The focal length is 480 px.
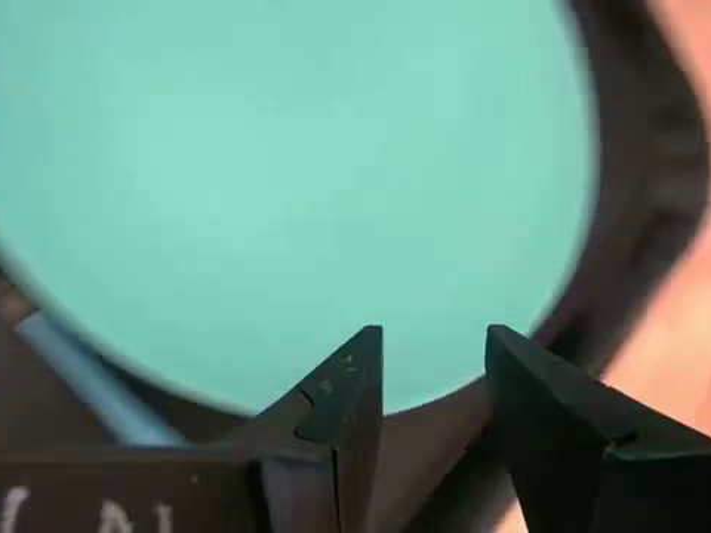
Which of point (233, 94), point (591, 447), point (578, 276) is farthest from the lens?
point (578, 276)

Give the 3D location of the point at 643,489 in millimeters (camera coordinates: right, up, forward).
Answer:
(31, -24, 48)

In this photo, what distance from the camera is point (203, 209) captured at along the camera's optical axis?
0.167m

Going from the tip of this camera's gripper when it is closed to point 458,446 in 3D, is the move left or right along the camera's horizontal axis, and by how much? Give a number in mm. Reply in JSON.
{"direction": "right", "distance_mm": 26}

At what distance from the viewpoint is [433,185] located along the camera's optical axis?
203mm

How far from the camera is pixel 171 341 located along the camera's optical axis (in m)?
0.152

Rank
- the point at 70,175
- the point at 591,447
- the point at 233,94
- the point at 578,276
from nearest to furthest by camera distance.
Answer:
the point at 591,447 < the point at 70,175 < the point at 233,94 < the point at 578,276

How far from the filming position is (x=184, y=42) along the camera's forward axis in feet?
0.561

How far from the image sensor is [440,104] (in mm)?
210

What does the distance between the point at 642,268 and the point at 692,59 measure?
0.536 feet

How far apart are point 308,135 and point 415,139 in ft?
0.154

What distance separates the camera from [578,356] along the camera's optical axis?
226mm

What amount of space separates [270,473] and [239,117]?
0.158 m

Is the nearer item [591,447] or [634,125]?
[591,447]

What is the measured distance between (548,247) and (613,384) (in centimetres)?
9.3

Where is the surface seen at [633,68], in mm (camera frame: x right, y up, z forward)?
(164, 117, 271)

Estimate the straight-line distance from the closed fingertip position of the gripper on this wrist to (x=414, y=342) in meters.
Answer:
0.077

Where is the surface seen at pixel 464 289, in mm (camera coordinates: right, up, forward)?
(46, -10, 198)

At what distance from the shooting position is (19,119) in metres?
0.144

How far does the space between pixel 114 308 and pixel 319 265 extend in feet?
0.222

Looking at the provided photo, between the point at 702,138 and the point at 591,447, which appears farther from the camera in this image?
the point at 702,138

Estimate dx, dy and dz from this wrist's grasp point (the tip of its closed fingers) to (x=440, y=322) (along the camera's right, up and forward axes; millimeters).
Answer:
(16, -2, 83)

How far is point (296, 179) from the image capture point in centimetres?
18.2

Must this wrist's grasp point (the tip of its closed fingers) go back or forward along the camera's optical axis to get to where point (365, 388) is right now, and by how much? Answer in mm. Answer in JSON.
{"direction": "back", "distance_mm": 30}

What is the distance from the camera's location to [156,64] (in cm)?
16.6

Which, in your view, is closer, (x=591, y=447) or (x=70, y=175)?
(x=591, y=447)

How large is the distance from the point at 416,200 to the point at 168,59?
0.104 m
